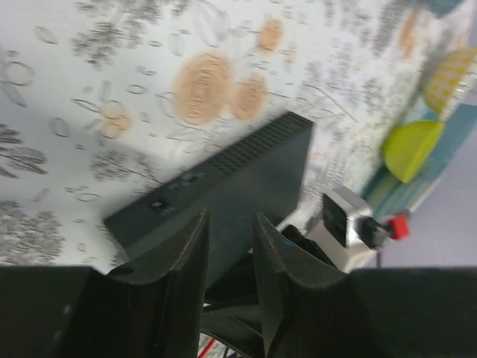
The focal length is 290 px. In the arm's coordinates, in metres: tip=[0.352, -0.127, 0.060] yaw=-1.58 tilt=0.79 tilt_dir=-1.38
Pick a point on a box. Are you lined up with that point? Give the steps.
Box: pixel (230, 171)
Going straight down, the gripper lands at: (190, 186)
Gap right in the picture ≈ 0.027 m
Gap up in the picture ≈ -0.002 m
Picture right, in the arm's axes = (cos(yaw), sin(yaw)) = (cos(-1.58), sin(-1.58)) = (-0.009, -1.000)
Picture up, in the arm's axes = (-sin(yaw), cos(yaw)) = (1.000, -0.009)
Move = gap right · picture right + gap up · picture up = 0.027 · (-0.009, -1.000) + (-0.002) · (1.000, -0.009) = (-0.002, -0.027) m
Target = tip + move = (0.352, -0.127) + (-0.002, -0.027) = (0.350, -0.154) m
Distance to move = √((-0.002)² + (-0.027)²) = 0.027 m
Lined up (within 0.02 m)? 0.027 ≥ 0.02, so no
